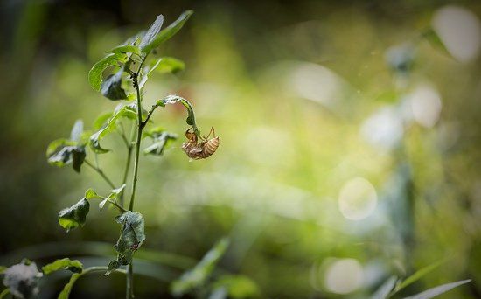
In camera coordinates, the cicada shell has a depth of 19.9 inches.
The distance from the camera to the drooping leaf located at <128, 239> is 19.0 inches.
Measured from the camera, the spot at <135, 221> is 19.2 inches away.
Going straight from the spot at <135, 221> to the drooping leaf located at <128, 239> covers 0.5 inches.
